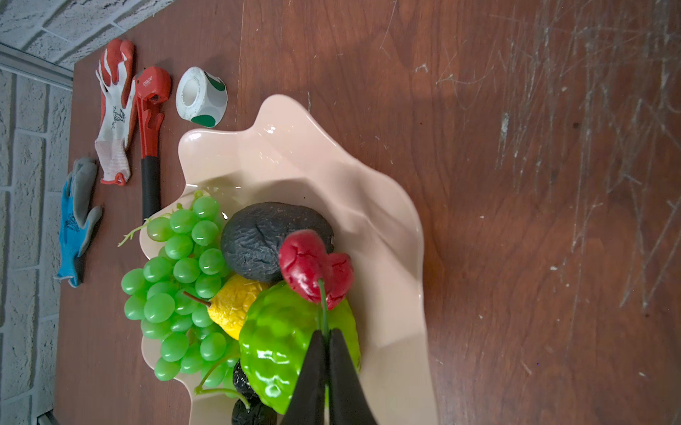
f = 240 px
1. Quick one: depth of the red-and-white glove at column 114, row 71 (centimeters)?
37.8 cm.
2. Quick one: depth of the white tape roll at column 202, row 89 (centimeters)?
25.0 cm.
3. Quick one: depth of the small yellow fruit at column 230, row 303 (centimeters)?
17.5 cm.
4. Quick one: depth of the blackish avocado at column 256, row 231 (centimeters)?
16.2 cm.
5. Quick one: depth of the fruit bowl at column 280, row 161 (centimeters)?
18.6 cm.
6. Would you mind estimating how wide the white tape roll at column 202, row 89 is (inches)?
2.2 in.
